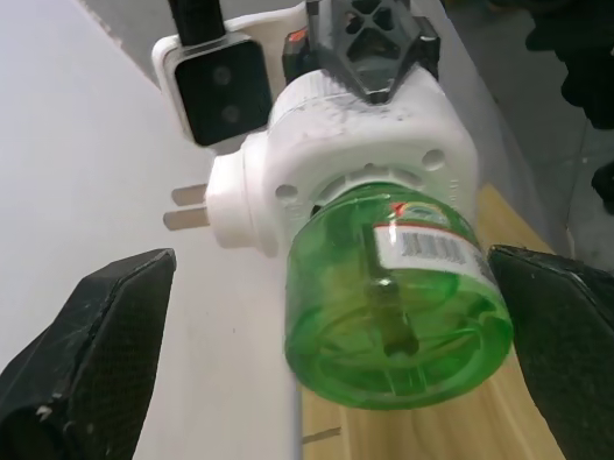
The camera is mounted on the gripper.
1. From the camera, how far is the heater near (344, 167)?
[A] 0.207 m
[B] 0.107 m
[B]
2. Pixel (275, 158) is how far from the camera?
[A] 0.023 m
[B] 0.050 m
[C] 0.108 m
[C]
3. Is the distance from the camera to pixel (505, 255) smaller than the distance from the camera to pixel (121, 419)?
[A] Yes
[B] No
[B]
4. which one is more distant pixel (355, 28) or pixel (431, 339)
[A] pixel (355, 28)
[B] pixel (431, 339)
[A]
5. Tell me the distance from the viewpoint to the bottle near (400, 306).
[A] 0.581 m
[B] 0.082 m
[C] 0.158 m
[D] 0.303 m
[B]
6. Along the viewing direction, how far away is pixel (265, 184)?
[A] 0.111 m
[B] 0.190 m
[A]
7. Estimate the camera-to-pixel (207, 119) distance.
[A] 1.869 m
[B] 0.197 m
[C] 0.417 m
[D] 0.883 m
[B]
